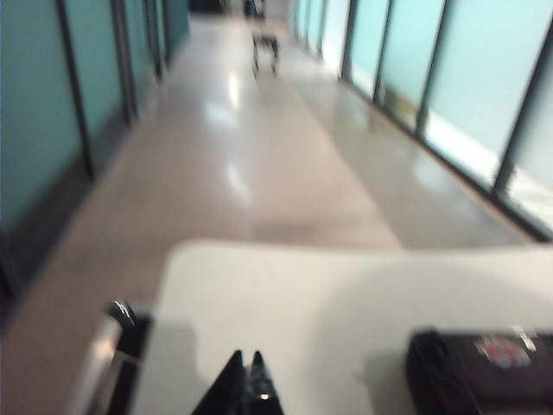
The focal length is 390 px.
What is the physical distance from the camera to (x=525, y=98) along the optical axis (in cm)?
200.7

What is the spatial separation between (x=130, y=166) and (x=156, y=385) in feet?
7.371

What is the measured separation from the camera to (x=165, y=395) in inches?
14.75

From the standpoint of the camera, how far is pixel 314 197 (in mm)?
2216

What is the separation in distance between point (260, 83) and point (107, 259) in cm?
335.5

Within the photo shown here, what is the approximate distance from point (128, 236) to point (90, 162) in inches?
22.42

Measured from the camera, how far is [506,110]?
217.7cm

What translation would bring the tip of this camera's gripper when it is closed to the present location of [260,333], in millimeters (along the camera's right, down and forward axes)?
(-17, 105, 354)

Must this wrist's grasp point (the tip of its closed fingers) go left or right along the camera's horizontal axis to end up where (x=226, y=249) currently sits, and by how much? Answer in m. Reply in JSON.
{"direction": "left", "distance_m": 0.076}

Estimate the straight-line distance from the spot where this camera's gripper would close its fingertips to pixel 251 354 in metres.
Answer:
0.351

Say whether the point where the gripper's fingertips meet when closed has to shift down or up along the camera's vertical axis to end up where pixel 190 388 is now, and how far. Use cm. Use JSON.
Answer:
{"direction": "down", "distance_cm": 13.7}

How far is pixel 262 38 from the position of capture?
4996 millimetres

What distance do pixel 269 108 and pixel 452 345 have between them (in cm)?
347.0

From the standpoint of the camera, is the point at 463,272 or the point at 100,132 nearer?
the point at 463,272

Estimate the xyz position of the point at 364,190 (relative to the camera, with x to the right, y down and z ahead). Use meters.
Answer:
(0.478, -0.106, 2.333)

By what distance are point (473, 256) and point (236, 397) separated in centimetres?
61.2

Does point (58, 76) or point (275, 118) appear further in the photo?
point (275, 118)

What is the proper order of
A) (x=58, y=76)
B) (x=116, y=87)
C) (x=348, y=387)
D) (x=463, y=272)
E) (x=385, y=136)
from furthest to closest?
(x=385, y=136) → (x=116, y=87) → (x=58, y=76) → (x=463, y=272) → (x=348, y=387)

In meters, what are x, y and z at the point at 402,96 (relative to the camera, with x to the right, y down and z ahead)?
(1.022, -0.968, 3.398)

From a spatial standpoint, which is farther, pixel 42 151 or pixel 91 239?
pixel 91 239

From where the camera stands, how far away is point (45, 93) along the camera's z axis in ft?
5.200

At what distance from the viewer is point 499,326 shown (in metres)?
0.485

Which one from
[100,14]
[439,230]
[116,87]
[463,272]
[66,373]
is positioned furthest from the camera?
[116,87]

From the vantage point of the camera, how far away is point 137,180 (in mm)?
2270

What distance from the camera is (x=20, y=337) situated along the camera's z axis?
1273 mm

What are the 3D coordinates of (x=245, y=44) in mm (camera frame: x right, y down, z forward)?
(-590, -2545, 6108)

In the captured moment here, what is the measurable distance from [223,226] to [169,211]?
1.019 feet
